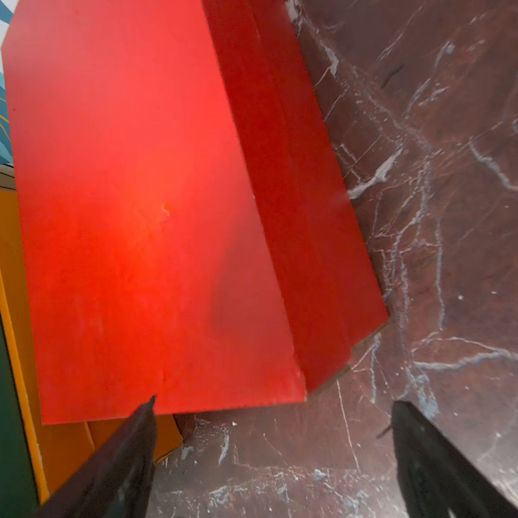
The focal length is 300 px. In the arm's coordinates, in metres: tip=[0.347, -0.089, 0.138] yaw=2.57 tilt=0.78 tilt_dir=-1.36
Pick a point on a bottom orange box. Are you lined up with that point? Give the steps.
Bottom orange box: pixel (62, 444)
Where the gripper would land if lowered vertically: (289, 408)
Gap right in the picture ≈ -0.237 m
Gap up in the picture ≈ -0.095 m
Picture right, in the arm's axes = (cos(yaw), sin(yaw)) = (cos(2.57), sin(2.57)) = (-0.841, 0.541)
Picture up, in the arm's axes = (-sin(yaw), cos(yaw)) = (-0.541, -0.841)
Move = gap right * picture right + gap up * picture up = -0.237 * (-0.841, 0.541) + (-0.095) * (-0.541, -0.841) = (0.251, -0.048) m
Target = tip + move = (0.347, -0.089) + (0.251, -0.048) = (0.598, -0.137) m
Length of the move = sqrt(0.251^2 + (-0.048)^2) = 0.256 m
Lined up (within 0.02 m)? 0.256 >= 0.02, so no
